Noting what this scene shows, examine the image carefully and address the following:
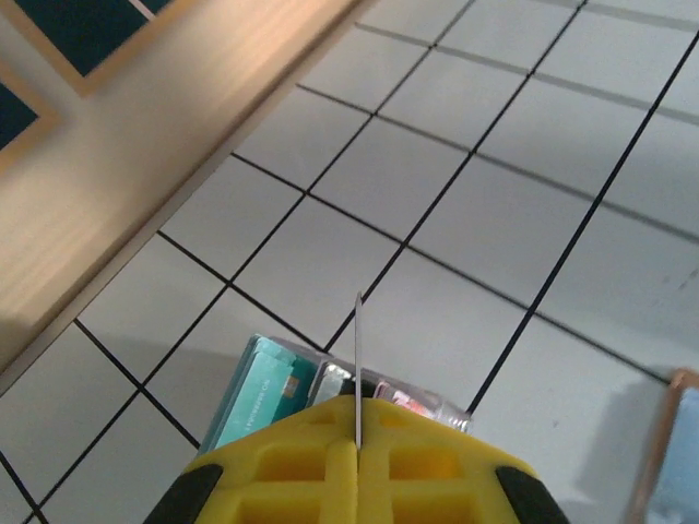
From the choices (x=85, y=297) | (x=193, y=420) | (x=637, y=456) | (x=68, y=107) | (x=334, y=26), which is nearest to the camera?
(x=637, y=456)

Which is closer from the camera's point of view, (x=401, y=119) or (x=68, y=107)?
(x=68, y=107)

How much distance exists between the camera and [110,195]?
14.81 inches

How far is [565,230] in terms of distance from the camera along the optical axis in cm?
30.3

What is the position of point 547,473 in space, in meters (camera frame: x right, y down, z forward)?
(0.112, 0.117, 0.240)

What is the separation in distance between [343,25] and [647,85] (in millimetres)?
297

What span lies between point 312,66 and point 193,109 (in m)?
0.131

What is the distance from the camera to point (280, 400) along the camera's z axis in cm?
23.3

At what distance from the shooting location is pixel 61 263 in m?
0.369

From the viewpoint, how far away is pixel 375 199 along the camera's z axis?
351mm

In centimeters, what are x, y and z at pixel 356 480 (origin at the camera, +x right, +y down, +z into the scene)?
(0.1, 3.1, 6.1)

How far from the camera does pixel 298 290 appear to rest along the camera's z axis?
0.327m

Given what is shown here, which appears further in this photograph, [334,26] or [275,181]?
[334,26]

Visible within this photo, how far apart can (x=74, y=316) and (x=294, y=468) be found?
1.197 feet

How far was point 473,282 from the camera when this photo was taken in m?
0.301

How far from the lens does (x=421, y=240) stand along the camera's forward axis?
32.4cm

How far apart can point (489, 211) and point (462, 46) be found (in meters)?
0.190

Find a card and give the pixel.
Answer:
[357,350]
